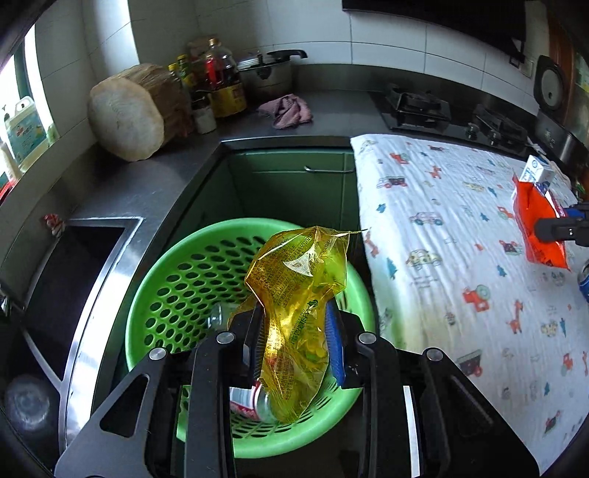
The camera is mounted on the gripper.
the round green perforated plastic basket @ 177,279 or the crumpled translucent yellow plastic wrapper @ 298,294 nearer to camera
crumpled translucent yellow plastic wrapper
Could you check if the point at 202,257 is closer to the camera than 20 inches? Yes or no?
yes
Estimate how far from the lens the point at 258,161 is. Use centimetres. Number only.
57.5
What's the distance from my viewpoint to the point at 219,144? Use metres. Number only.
0.522
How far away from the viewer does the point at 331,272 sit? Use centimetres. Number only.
10.9
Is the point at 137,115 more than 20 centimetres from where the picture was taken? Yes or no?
yes
